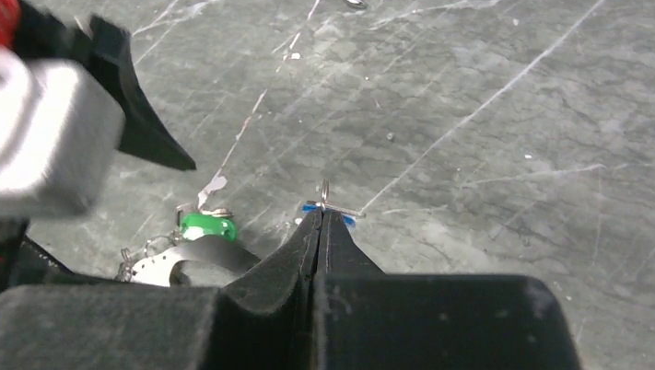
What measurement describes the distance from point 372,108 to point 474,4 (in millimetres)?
117

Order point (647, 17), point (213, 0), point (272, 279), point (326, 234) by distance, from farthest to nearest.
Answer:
point (213, 0) → point (647, 17) → point (326, 234) → point (272, 279)

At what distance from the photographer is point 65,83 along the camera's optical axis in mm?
111

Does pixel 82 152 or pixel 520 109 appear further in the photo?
pixel 520 109

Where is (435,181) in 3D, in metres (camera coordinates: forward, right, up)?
(0.288, 0.079, 0.003)

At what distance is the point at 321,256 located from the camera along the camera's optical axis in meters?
0.097

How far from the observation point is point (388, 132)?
1.001 ft

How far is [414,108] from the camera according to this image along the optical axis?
11.96 inches

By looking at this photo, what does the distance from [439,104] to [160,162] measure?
0.206 metres

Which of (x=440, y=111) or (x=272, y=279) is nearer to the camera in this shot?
(x=272, y=279)

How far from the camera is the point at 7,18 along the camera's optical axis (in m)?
0.113

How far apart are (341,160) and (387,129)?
0.141 ft

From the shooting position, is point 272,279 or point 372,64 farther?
point 372,64

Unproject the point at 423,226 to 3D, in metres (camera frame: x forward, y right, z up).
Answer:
(0.284, 0.068, -0.030)

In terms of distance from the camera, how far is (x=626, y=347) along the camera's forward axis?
0.238m

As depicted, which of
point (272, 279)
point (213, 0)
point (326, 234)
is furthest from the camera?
point (213, 0)

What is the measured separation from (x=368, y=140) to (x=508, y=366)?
0.283m

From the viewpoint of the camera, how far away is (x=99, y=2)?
416 millimetres

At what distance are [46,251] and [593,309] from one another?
0.422m

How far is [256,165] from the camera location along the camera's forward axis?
328mm

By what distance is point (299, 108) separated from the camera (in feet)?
1.080

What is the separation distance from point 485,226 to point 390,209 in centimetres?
6.7

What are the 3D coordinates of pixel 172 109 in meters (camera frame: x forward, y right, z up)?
(0.362, -0.139, 0.068)
